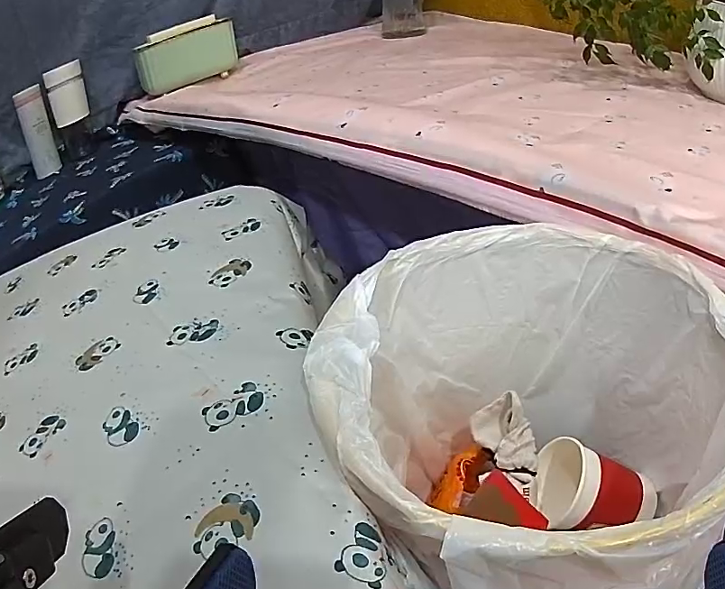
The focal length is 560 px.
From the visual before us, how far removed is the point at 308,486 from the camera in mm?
238

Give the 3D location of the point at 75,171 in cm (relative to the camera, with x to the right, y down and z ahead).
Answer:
(-56.2, -25.4, 96.7)

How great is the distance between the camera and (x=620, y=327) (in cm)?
36.5

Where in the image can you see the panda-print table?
(72, 364)

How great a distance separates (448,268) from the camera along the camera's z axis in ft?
1.227

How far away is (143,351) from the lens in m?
0.355

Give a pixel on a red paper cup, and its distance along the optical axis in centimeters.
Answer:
[594,486], 33.3 centimeters

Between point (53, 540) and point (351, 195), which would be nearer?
point (53, 540)

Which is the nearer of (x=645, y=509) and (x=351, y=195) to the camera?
(x=645, y=509)

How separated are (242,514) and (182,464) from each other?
52 millimetres

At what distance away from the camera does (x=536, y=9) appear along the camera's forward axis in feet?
3.457

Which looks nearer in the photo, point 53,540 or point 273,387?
point 53,540

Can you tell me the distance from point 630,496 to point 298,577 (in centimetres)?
26.2

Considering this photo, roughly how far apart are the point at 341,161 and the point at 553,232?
25.2cm

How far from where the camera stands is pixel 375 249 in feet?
2.787

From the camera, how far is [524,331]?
0.406m

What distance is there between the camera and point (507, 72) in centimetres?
70.9

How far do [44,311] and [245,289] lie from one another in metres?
0.208

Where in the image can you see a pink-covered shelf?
[614,147]

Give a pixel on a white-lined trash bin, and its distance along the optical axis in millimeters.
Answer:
(668, 582), 201 millimeters

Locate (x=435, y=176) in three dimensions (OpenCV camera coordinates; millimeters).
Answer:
(58, -99, 459)

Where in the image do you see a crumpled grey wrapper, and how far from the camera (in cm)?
(504, 423), 38.7 cm
